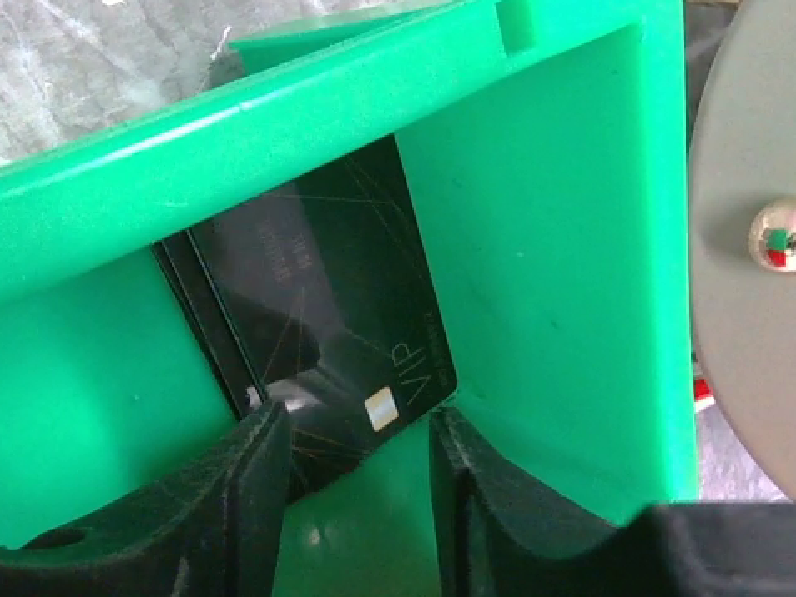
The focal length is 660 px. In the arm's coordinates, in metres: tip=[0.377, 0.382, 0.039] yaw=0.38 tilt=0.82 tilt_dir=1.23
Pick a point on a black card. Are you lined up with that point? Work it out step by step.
Black card: pixel (302, 289)
Spot straight below the gripper: (322, 380)
Error right in the image ≈ -0.005 m
Error up in the image ≈ 0.023 m
Image right, in the arm's axes = (cos(yaw), sin(yaw)) = (cos(0.38), sin(0.38)) = (0.929, 0.371)
Image up, in the arm's axes = (-sin(yaw), cos(yaw)) = (-0.371, 0.929)
Move = error right * image right + error up * image up = -0.005 * (0.929, 0.371) + 0.023 * (-0.371, 0.929) = (-0.013, 0.020) m
New position = tip + move = (0.377, 0.382) + (-0.013, 0.020) = (0.364, 0.402) m
Distance to move = sqrt((-0.013)^2 + 0.020^2) = 0.024 m
Lined up (within 0.02 m)? 0.024 >= 0.02, so no
